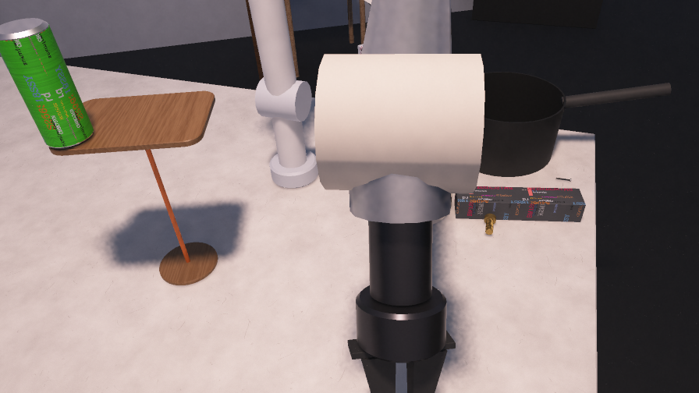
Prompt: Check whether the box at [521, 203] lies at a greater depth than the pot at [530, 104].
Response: nope

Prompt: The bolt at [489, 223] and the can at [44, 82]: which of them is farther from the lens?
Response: bolt

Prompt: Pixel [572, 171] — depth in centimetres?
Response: 92.0

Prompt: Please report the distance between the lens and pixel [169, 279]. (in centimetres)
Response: 75.3

